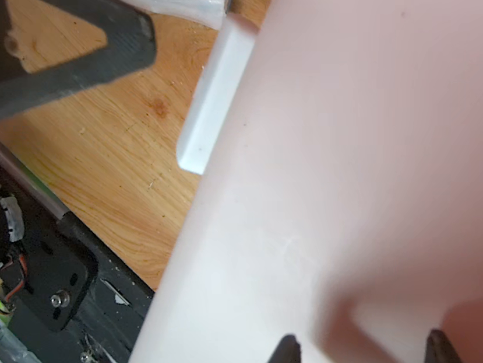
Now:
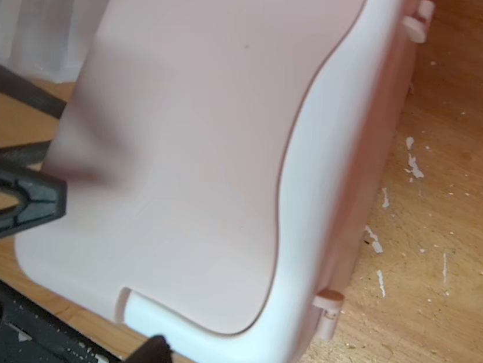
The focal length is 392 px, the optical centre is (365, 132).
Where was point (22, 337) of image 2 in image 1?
[119, 298]
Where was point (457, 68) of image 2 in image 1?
out of view
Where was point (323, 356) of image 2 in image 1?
out of view
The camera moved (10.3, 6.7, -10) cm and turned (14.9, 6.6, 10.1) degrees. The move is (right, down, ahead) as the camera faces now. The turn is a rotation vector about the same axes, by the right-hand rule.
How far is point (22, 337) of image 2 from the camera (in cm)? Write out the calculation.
Match in image 1: (119, 298)
Lens distortion: small, but non-square pixels can throw off triangulation
Depth ≈ 34.4 cm
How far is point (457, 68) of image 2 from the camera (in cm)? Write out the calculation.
Match in image 1: out of view, so can't triangulate
Depth ≈ 33.2 cm
